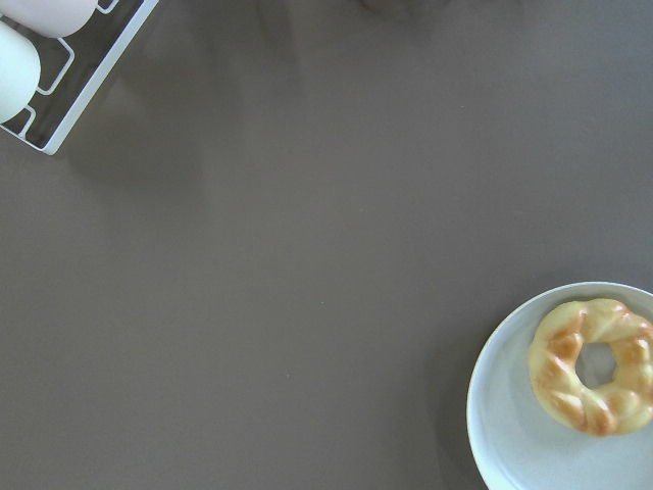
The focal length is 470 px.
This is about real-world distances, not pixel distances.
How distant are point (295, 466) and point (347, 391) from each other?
71 mm

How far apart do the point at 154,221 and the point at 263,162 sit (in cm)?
10.3

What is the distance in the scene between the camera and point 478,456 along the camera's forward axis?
1.155 ft

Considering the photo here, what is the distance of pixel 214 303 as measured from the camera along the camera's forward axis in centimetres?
38.8

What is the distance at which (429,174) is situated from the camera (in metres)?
0.394

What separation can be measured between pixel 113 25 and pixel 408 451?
0.432 metres

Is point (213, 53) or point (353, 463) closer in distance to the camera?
point (353, 463)

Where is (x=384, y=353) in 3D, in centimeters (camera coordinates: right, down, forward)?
(4.6, 8.5, 38.1)

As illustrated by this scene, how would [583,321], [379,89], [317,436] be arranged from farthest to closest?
[379,89], [317,436], [583,321]

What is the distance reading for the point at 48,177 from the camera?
402 millimetres

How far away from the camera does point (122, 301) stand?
15.37 inches

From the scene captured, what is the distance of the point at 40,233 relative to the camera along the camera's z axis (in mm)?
398

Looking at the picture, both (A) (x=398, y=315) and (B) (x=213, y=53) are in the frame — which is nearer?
(A) (x=398, y=315)

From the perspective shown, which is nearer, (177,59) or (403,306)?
(403,306)

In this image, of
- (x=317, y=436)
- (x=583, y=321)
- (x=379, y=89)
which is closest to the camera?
(x=583, y=321)

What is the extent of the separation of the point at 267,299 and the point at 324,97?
17.7 centimetres

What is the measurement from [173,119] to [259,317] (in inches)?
7.21

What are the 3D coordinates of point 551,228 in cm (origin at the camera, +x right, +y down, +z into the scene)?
(18.3, -1.6, 38.8)

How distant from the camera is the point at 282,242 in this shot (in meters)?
0.392

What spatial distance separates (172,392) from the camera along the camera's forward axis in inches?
15.05

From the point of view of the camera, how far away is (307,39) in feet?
1.339

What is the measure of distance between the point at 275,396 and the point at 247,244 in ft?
0.410

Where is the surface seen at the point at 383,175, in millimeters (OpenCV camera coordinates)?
(47, -61, 395)
